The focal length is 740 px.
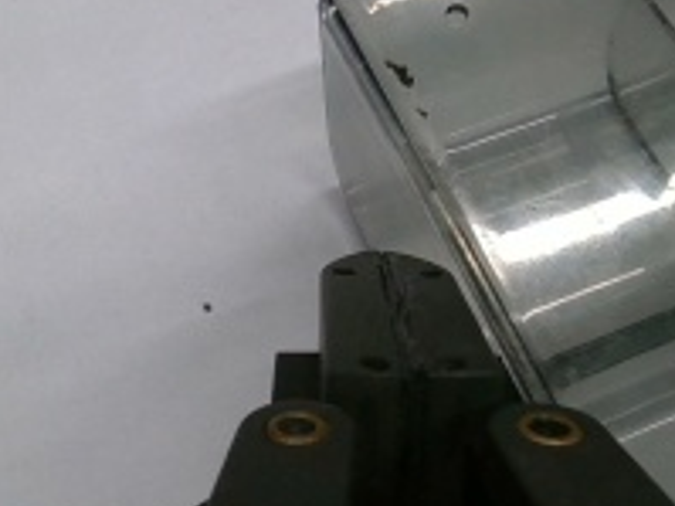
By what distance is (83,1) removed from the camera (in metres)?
0.180

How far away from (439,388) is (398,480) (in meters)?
0.011

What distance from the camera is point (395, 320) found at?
9.2cm

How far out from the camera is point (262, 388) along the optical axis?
0.134 metres

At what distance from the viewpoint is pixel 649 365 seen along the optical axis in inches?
4.56

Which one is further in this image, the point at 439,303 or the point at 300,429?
the point at 439,303

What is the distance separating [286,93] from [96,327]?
2.58 inches

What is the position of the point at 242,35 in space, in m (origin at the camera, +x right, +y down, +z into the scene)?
(-0.022, -0.050, 0.174)

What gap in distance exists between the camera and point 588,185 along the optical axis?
144 millimetres

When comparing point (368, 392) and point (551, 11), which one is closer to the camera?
point (368, 392)

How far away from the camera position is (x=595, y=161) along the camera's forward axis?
0.147 m

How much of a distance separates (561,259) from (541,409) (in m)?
0.061

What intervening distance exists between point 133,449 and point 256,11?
10.4 centimetres

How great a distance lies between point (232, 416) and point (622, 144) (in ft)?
0.307

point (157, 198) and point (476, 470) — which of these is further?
point (157, 198)

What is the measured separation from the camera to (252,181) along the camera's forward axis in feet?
0.509

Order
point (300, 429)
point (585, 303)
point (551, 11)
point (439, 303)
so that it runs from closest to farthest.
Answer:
point (300, 429)
point (439, 303)
point (585, 303)
point (551, 11)

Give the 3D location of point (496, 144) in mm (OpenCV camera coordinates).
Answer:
(32, -22, 150)

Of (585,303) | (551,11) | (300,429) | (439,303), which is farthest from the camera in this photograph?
(551,11)

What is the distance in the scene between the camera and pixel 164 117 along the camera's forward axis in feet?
0.537

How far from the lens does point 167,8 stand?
0.585ft

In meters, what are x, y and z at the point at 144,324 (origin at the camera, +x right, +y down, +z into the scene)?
(-0.037, 0.014, 0.141)

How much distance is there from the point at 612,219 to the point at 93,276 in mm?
101
